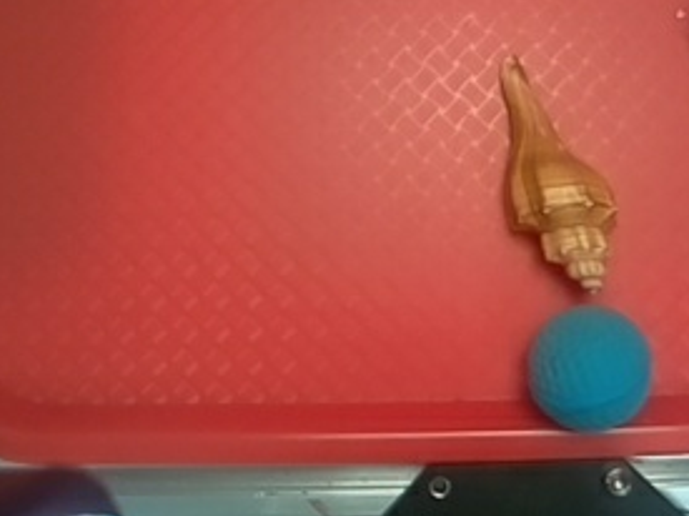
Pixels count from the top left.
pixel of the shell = 554,184
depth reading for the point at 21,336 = 30.7 centimeters
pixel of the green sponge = No green sponge in this image
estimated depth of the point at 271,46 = 30.1 centimeters
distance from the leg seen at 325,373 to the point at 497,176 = Not in this picture
